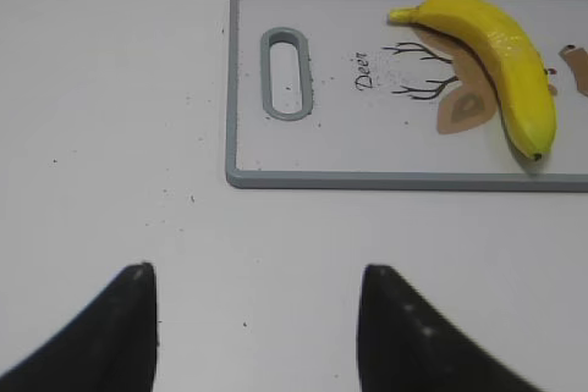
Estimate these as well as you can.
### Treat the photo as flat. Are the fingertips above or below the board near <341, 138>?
below

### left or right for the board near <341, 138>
right

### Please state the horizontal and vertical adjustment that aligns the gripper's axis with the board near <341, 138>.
6.7 cm right, 7.6 cm down

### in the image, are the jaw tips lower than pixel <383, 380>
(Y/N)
N

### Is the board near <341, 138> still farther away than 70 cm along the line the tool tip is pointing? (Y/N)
N

